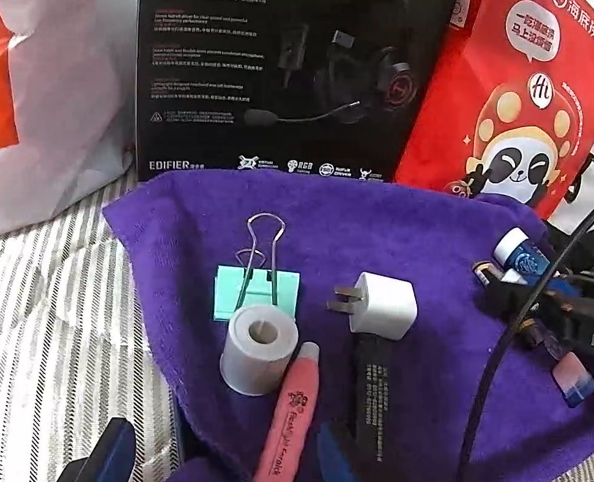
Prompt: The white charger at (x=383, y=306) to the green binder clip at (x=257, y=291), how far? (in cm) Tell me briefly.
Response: Best guess: 6.3 centimetres.

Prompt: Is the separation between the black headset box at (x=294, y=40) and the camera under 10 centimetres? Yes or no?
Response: No.

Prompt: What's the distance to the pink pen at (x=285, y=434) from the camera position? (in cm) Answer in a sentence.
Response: Its depth is about 13.2 centimetres.

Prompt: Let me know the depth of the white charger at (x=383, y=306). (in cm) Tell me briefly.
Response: Roughly 18.3 centimetres.

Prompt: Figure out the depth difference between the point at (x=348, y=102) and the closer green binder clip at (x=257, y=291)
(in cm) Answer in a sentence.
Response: The point at (x=348, y=102) is 8.1 centimetres farther back.

